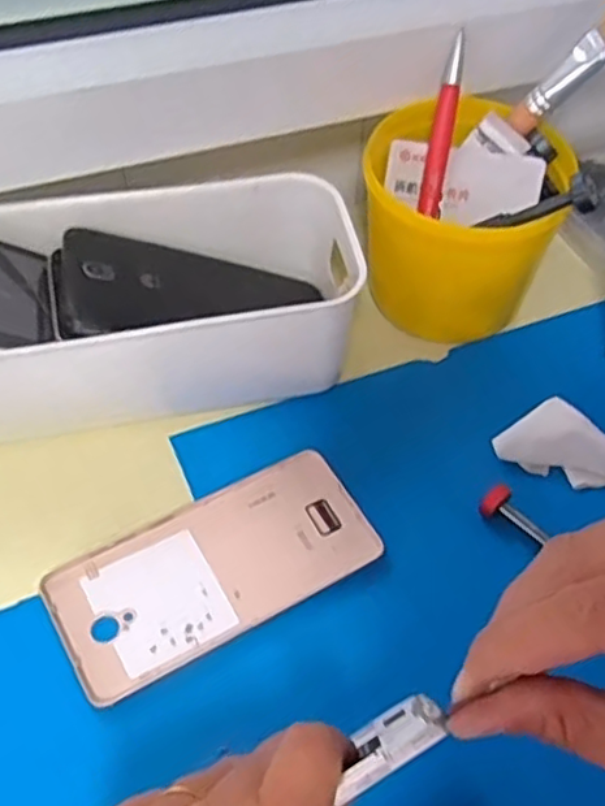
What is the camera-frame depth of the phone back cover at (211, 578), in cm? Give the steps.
Edges: (63, 645), (349, 491)
Physical size parallel to the image plane ≈ 15.3 cm
Size in pixels = √((349 - 63)² + (645 - 491)²) = 325 px
Focal length ≈ 790 px
Distance = focal length · physical size / size in pixels = 790 · 15.3 / 325 = 37.2 cm
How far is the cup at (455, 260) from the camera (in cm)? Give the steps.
Edges: (468, 96), (468, 342)
Physical size parallel to the image plane ≈ 13.8 cm
Size in pixels = 342 - 96 = 246 px
Distance = focal length · physical size / size in pixels = 790 · 13.8 / 246 = 44.3 cm
